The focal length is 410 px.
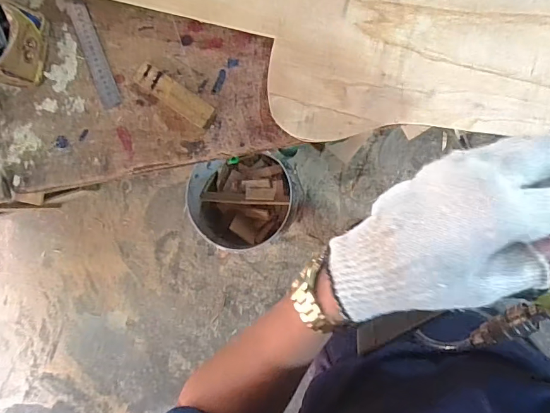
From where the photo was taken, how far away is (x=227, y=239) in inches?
46.04

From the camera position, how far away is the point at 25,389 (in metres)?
1.48

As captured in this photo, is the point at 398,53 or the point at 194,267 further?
the point at 194,267

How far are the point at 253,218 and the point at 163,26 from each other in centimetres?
58.6

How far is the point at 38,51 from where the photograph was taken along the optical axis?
0.64 meters

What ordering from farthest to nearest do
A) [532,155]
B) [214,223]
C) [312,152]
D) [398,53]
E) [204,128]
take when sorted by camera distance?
1. [312,152]
2. [214,223]
3. [204,128]
4. [398,53]
5. [532,155]

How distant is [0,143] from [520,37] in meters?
0.79

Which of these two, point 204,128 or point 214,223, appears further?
point 214,223

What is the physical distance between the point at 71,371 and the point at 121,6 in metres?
1.26

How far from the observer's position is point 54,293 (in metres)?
1.45

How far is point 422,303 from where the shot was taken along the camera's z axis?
231 millimetres

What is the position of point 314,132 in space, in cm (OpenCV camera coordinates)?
(5.9, -10.8, 59.5)

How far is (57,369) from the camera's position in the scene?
1.46m

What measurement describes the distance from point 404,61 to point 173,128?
0.36 meters

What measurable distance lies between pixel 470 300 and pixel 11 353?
1661 mm

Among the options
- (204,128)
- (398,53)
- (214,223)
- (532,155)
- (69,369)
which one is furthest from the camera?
(69,369)

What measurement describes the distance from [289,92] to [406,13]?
199mm

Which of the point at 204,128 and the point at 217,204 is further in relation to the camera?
the point at 217,204

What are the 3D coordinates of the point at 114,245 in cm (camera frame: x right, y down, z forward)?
(-52.0, 12.8, 140.5)

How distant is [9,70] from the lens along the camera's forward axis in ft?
2.00

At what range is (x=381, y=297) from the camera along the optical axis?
23.4cm

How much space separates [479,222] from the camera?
0.21 meters

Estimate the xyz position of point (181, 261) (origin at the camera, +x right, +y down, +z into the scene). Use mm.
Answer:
(-306, 183, 1404)
